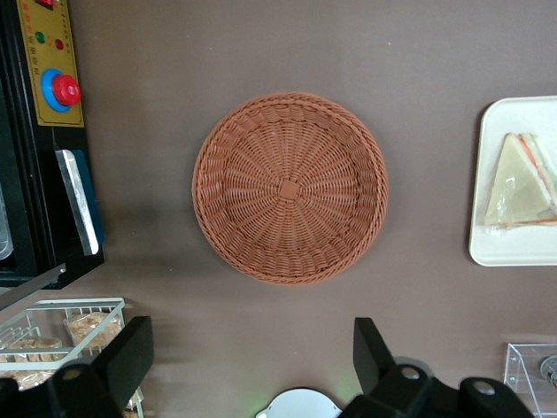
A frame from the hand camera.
Operator: how far away is the spot at pixel column 128, row 327 from the camera in this shot
Use centimeters. Answer in a sentence.
Robot: Relative to the camera, the spot at pixel column 128, row 327 sits at a depth of 13.5 cm.
Operator: How far from the camera would you say the spot at pixel column 72, row 75 is, in centimeters? Answer in a sentence.
Robot: The spot at pixel column 72, row 75 has a depth from the camera of 52.4 cm.
Operator: Tell me if the spot at pixel column 299, row 143 is beyond 27 cm from the camera.
Robot: yes
Operator: Give the depth of the spot at pixel column 82, row 243 relative to the camera. Use centimeters. Answer in a sentence.
Robot: The camera sees the spot at pixel column 82, row 243 at a depth of 49.5 cm.
